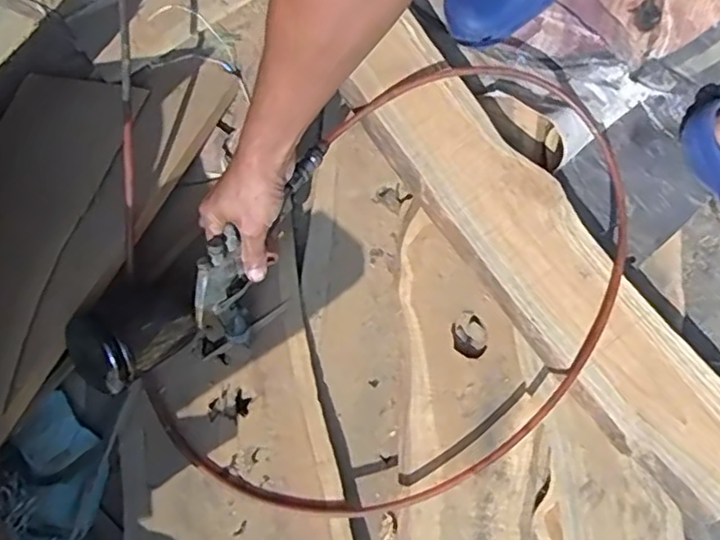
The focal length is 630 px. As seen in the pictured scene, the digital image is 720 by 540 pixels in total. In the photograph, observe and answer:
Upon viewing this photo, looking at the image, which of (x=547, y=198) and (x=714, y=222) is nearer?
(x=547, y=198)

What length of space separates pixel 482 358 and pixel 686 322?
0.243 m

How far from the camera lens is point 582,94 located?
74.2cm

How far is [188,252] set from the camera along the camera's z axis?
71.5 cm

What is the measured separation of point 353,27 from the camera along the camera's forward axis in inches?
16.61

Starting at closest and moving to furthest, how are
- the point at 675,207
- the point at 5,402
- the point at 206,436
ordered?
the point at 5,402 → the point at 206,436 → the point at 675,207

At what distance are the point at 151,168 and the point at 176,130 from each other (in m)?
0.063

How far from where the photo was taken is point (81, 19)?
2.507 feet

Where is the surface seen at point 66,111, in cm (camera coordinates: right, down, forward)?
(-34.2, -18.5, 71.1)

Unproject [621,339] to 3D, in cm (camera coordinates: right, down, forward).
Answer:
(27.9, 7.4, 69.4)

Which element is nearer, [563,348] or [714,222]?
[563,348]

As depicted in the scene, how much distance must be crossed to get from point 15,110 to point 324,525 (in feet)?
1.906

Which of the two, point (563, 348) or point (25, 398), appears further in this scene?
point (563, 348)

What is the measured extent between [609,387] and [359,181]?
36.0 centimetres

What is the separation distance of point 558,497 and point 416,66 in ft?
1.616

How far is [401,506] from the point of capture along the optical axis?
25.81 inches

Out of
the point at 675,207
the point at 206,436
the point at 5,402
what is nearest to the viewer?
the point at 5,402

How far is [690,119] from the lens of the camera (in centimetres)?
78.3

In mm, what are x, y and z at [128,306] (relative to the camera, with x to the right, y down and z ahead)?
(-224, 35, 593)

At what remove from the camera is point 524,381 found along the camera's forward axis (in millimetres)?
706

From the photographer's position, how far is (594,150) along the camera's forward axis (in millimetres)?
775

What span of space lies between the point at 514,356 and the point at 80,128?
55.4cm

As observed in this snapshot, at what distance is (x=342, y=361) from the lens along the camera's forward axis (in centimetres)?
71.5
